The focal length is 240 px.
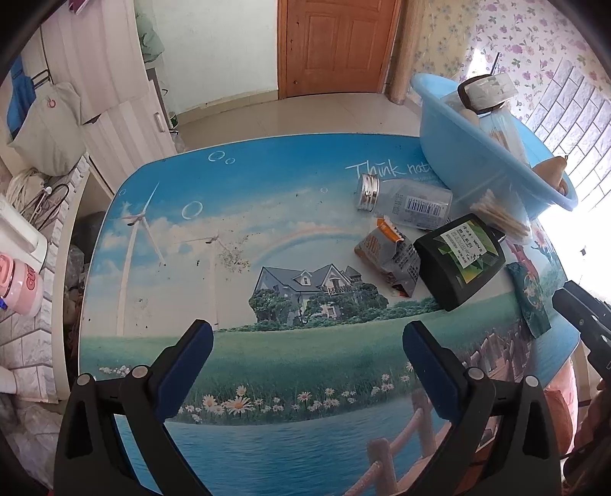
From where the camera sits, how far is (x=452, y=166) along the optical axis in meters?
0.190

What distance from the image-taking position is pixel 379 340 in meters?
0.144

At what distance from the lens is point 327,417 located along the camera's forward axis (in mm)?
118

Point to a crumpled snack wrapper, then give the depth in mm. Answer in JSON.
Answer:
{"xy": [390, 260], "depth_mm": 138}

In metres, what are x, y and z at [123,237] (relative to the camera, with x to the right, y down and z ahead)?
(-0.179, -0.018, 0.178)

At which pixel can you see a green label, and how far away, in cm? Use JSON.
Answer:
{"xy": [462, 260], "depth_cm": 15.1}

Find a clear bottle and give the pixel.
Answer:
(405,202)

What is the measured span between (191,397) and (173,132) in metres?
1.385

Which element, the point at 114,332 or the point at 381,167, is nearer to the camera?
the point at 114,332

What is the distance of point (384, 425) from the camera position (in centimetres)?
11.5

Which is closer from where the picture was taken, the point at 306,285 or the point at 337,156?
the point at 306,285

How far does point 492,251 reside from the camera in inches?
6.21

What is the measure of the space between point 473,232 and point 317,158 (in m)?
0.172

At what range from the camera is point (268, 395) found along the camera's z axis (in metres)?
0.124

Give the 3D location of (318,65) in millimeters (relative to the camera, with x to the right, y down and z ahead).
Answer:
(79, -1289, 1200)

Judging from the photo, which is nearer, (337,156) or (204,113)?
(337,156)

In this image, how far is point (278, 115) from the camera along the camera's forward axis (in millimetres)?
1244

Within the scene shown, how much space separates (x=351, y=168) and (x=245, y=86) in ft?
4.737

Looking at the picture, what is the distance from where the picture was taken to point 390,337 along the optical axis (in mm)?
145

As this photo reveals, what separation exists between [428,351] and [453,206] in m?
0.191
